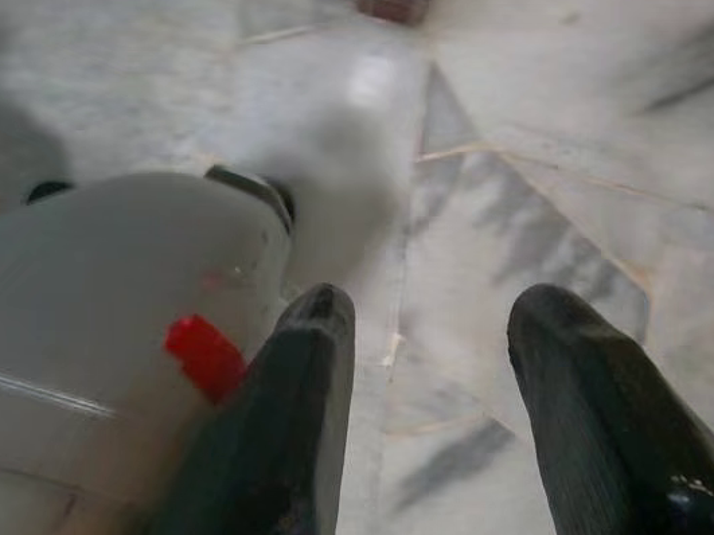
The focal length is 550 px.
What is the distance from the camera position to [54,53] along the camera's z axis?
22.88 inches

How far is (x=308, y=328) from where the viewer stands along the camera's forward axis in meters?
0.076

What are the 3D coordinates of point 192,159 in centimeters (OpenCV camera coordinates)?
(-18.0, -11.8, 61.1)

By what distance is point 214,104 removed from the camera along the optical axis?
0.604m

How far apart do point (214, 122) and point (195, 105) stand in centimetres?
2.7

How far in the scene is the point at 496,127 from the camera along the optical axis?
24.54 inches

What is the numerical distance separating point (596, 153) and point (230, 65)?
429 mm

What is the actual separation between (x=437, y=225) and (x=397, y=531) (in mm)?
388

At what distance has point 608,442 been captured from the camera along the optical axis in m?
0.060

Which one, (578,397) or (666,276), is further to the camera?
(666,276)

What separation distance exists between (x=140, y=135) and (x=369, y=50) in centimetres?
26.5

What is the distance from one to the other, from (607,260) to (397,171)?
0.279 meters

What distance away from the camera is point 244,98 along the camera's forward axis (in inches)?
23.83

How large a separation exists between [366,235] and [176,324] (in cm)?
50.4

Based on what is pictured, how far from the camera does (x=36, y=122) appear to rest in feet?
1.930

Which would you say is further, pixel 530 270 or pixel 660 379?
pixel 530 270

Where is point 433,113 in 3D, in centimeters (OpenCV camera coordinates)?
(8.7, -17.4, 61.8)

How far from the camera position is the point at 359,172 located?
62.1 cm

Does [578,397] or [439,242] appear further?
[439,242]

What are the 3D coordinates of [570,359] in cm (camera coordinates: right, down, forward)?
(2.9, 1.2, 7.1)

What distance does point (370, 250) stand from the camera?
2.074 ft
